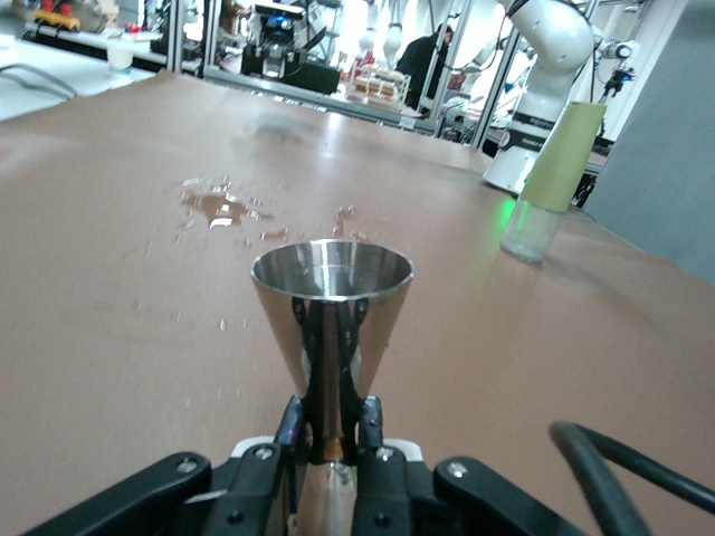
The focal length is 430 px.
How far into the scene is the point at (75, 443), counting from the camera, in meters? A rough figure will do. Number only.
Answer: 0.22
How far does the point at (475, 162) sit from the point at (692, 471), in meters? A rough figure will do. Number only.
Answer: 1.22
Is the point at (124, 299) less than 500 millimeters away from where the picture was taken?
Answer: yes
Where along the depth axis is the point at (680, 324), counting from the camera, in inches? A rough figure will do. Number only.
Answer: 23
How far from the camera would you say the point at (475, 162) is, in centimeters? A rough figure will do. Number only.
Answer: 143
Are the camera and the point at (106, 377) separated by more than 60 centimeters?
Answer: no
